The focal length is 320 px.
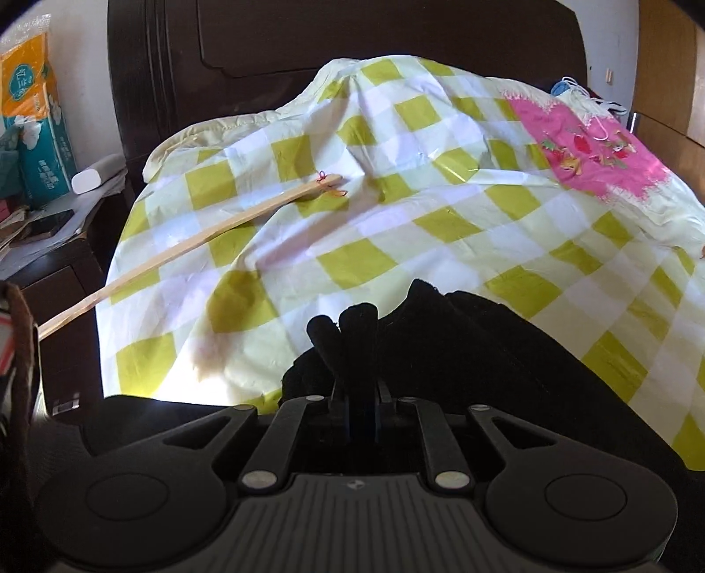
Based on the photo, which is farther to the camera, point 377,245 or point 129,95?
point 129,95

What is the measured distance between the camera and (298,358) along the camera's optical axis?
0.21m

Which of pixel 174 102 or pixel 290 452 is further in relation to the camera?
pixel 174 102

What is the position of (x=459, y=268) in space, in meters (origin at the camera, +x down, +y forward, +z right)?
(-0.032, 0.292, 0.098)

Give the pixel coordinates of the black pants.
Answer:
(485, 353)

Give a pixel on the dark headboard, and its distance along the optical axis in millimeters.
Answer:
(309, 45), 535 millimeters

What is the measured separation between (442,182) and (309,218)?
19.2 cm

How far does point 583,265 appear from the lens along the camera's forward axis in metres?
0.29

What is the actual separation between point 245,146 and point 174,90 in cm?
33.1

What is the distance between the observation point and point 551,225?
1.125ft

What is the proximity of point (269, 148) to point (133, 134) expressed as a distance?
39.1 cm

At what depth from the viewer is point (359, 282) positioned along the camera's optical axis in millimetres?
285

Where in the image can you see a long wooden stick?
(197,238)

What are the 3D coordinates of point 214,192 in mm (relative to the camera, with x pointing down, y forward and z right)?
(-133, 353, -165)

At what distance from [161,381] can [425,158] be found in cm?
42.6

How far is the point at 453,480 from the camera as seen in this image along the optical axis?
0.06 metres

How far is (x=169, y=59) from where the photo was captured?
43.6 centimetres

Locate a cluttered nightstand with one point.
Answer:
(43, 247)

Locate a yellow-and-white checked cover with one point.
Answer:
(395, 221)

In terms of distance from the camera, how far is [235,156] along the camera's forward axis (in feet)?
1.20

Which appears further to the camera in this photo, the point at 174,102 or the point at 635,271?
the point at 174,102

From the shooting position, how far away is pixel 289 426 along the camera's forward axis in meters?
0.08
